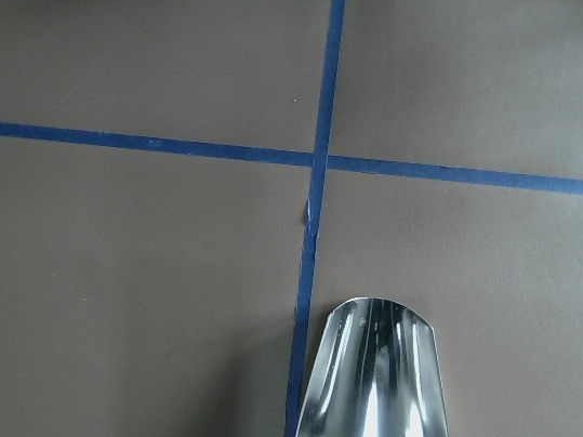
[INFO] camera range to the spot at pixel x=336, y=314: 0.340 m
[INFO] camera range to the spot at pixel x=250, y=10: 0.362 m
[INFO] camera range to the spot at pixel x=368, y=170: 0.355 m
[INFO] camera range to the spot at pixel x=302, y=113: 0.357 m
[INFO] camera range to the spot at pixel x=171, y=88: 0.360 m
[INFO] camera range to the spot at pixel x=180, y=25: 0.363 m
